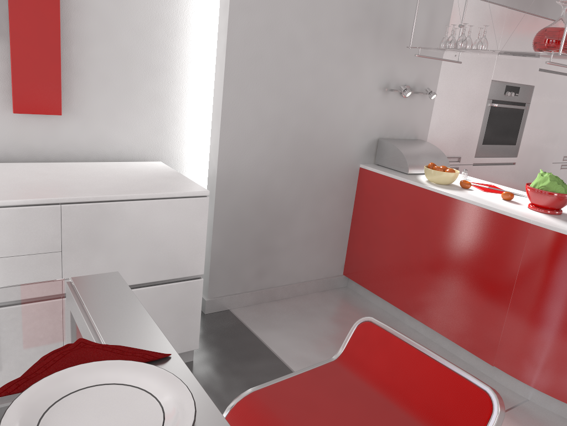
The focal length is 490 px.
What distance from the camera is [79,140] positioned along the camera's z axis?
2434 millimetres

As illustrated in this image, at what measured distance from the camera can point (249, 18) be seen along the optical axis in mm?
2510

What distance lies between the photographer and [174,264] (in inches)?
84.8

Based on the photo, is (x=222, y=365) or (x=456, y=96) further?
(x=456, y=96)

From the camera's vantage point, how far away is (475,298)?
2.58 meters

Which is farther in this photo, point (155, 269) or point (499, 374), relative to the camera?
point (499, 374)

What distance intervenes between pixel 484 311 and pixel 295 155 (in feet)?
4.41

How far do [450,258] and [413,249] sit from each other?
0.26 m

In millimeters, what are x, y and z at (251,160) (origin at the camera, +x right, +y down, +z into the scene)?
(-179, -298, 2767)

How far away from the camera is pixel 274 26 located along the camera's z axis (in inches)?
102

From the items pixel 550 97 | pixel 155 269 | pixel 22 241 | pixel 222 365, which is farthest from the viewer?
pixel 550 97

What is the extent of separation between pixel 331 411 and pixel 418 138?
2.75m

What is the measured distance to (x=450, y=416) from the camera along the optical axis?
1017 mm

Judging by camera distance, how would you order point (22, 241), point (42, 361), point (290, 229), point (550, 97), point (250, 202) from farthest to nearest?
1. point (550, 97)
2. point (290, 229)
3. point (250, 202)
4. point (22, 241)
5. point (42, 361)

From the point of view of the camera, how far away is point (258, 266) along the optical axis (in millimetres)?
3021

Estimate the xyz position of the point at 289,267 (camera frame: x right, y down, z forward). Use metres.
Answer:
(0.04, 0.35, 3.16)

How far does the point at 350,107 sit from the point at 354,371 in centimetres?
214

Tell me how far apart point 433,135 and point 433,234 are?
105 cm

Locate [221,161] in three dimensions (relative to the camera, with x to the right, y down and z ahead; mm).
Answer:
(-335, -278, 2666)

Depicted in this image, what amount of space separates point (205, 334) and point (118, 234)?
36.9 inches

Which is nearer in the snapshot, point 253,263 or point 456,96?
point 253,263

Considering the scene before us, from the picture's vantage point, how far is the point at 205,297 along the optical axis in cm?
290

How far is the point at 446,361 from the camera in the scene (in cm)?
107
